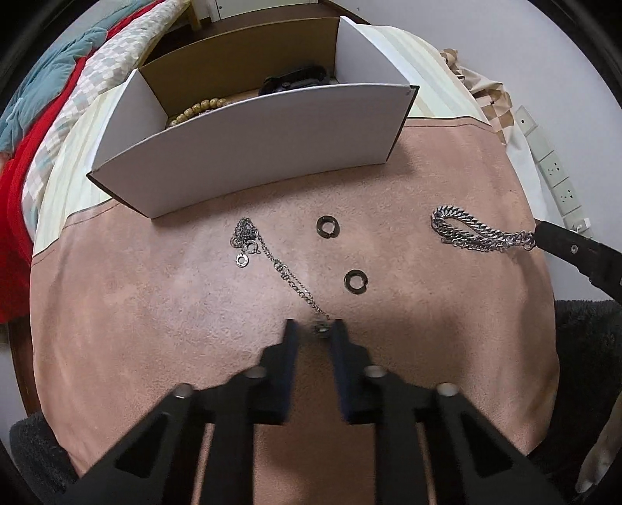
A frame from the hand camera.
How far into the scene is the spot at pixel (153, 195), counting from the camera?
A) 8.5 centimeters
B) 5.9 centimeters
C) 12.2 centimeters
C
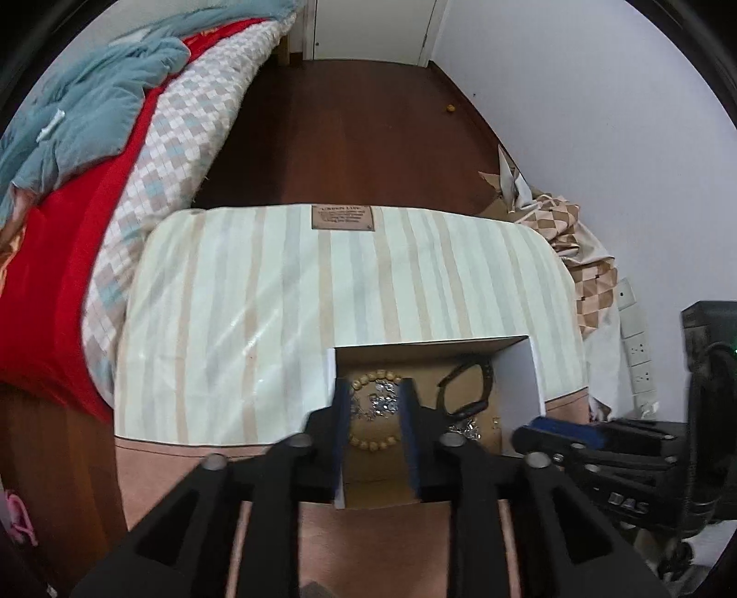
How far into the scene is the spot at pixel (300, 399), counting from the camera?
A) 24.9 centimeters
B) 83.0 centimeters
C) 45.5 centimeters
A
